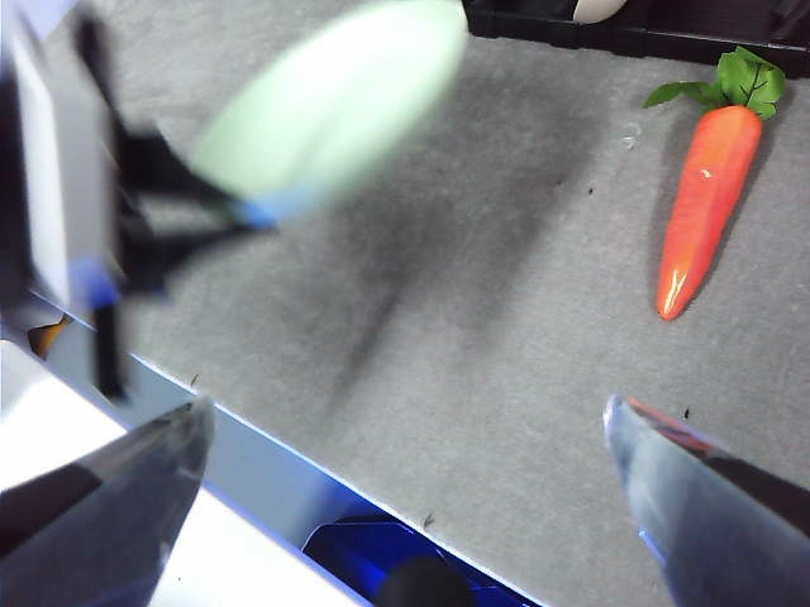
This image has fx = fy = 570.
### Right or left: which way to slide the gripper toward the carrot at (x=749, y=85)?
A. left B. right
B

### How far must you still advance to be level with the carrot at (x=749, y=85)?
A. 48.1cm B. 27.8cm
B

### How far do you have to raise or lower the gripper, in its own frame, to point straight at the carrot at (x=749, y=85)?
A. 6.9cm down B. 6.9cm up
B

